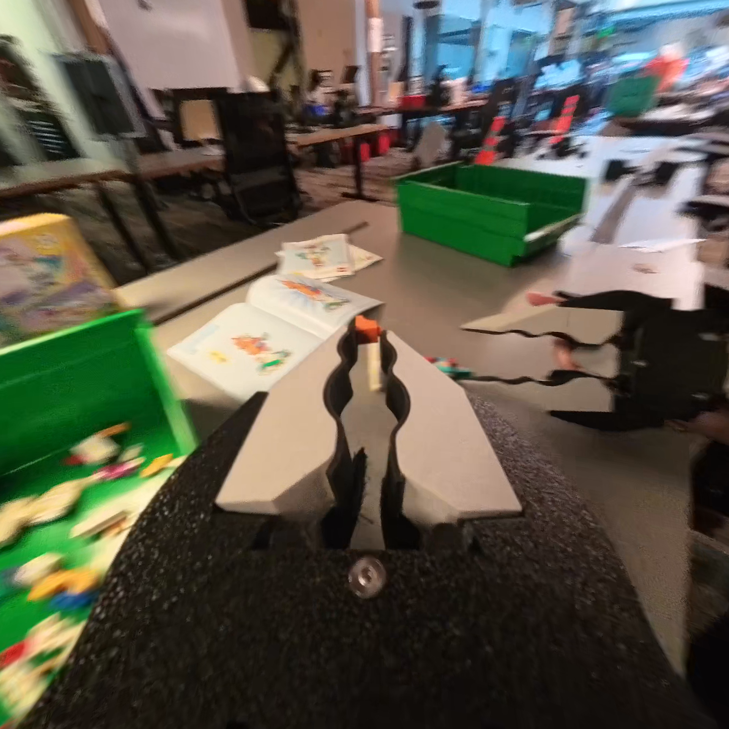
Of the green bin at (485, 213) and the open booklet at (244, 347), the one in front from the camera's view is the open booklet.
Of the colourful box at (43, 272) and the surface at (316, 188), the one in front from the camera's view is the colourful box at (43, 272).
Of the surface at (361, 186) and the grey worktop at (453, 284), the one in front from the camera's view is the grey worktop at (453, 284).
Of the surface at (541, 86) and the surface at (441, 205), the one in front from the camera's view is the surface at (441, 205).
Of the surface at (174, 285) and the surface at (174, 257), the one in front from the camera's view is the surface at (174, 285).
